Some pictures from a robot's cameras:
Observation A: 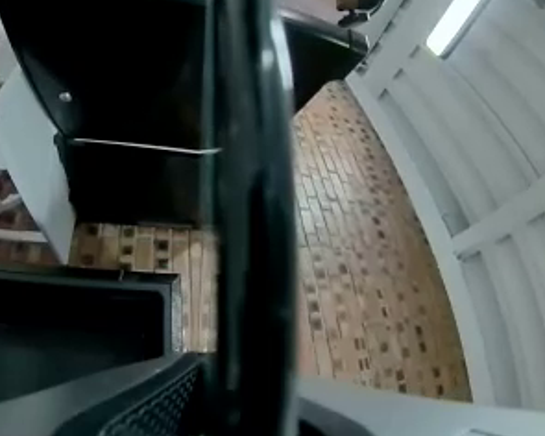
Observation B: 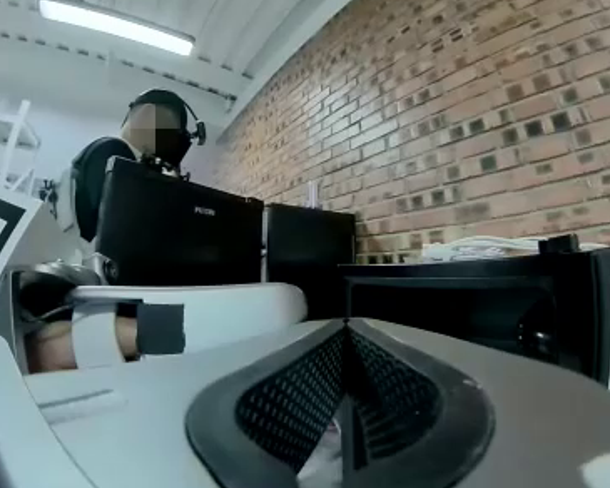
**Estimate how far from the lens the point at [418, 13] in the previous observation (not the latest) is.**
About 6.9 feet.

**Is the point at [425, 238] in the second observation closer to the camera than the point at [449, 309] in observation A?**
Yes.

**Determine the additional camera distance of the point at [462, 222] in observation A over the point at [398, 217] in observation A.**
About 0.9 feet.

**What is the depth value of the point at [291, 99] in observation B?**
About 4.8 feet.

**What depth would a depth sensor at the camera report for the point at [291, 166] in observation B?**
About 4.6 feet.

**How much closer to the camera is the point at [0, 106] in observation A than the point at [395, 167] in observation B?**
1.8 feet.

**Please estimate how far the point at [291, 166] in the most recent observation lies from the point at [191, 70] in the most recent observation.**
About 6.5 feet.

